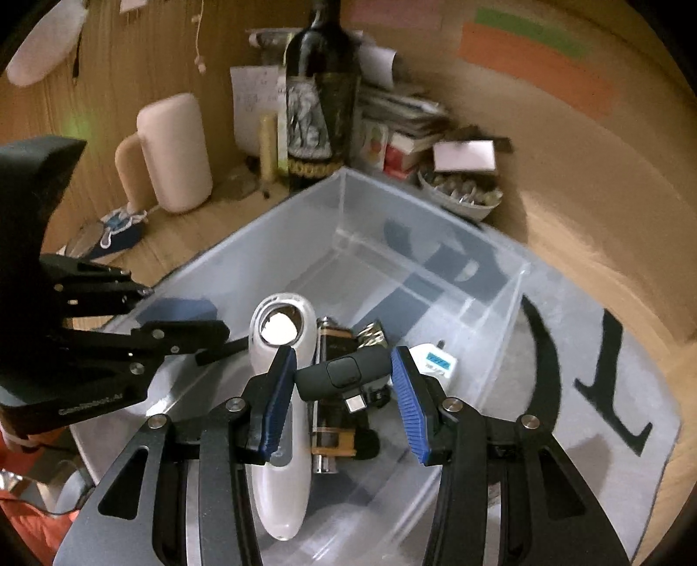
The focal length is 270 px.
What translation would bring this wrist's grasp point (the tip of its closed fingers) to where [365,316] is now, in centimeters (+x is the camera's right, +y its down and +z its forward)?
(1.7, -1.5, 7.7)

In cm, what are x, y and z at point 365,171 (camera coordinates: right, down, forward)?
(2.8, -13.9, 29.7)

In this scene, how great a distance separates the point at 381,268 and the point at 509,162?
23.8cm

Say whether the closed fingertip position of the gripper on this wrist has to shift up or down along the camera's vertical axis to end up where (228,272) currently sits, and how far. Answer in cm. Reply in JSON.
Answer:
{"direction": "up", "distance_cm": 4.7}

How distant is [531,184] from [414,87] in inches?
7.96

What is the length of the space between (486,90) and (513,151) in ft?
0.285

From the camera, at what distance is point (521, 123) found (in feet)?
0.755

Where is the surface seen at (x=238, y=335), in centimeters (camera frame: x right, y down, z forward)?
(-7.7, 3.5, 18.9)

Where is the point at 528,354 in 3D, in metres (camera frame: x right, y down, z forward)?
(0.163, 0.057, 0.190)

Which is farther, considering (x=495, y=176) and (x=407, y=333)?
(x=495, y=176)

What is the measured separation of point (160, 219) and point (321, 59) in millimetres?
278

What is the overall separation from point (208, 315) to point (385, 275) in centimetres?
14.7

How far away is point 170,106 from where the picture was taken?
199 millimetres

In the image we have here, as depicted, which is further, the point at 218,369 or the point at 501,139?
the point at 501,139

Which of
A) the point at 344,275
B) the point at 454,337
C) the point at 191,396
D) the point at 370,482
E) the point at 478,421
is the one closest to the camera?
the point at 478,421

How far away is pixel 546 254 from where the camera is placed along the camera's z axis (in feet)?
0.978

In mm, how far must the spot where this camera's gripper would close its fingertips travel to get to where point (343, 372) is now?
13

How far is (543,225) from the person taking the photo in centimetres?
28.3

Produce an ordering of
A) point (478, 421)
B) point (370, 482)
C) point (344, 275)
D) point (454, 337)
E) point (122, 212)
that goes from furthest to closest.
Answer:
point (122, 212)
point (344, 275)
point (454, 337)
point (370, 482)
point (478, 421)

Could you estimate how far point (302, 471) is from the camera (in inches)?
4.70

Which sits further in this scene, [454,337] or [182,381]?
[454,337]

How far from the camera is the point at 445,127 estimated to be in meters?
0.264

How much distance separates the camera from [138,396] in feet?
0.276

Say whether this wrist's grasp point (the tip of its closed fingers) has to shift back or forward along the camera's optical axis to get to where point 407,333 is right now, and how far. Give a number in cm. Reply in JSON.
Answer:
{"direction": "forward", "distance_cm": 7.1}

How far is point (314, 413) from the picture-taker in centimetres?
13.4

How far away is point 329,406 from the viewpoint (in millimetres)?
134

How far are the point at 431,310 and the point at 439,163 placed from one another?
0.579ft
